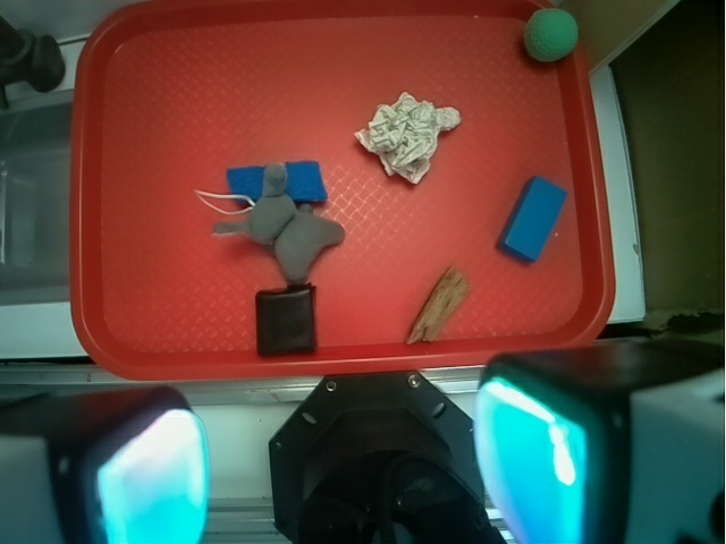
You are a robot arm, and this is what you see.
The distance from the camera to the red tray at (x=78, y=227) is 267 mm.
The blue block at (x=532, y=218) and the white paper at (x=406, y=133) are 113 mm apart.
Looking through the camera, the black block at (x=285, y=321) is about 262 mm away.
By my estimate, the blue block at (x=532, y=218) is 275 mm from the camera.
